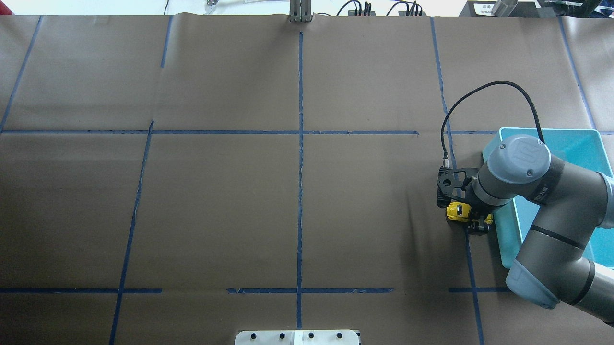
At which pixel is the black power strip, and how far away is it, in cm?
(417, 10), 112.9 cm
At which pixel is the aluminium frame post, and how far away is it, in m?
(300, 10), 0.990 m
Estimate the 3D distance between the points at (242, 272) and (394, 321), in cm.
35.3
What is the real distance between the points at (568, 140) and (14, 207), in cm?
138.8
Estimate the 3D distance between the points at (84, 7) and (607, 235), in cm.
169.0
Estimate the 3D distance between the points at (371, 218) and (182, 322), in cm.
48.9
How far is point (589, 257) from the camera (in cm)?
78.7
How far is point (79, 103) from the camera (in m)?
0.93
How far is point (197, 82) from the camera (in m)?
0.94
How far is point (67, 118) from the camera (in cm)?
90.4
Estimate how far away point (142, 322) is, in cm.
73.0
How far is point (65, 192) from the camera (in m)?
0.83
